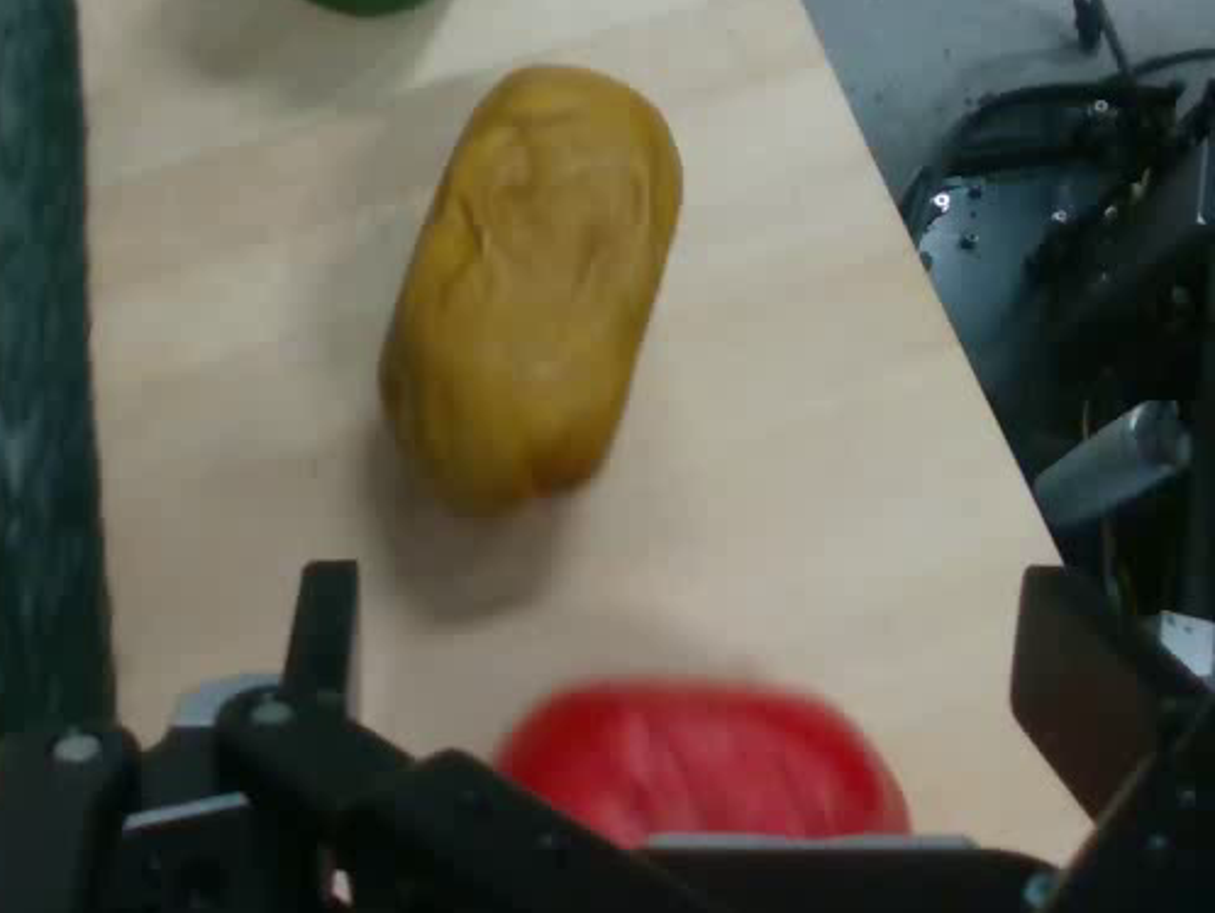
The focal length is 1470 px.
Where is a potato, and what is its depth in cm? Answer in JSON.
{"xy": [535, 274], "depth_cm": 27.5}
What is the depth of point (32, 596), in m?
0.28
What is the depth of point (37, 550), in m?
0.29
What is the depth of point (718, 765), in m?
0.26
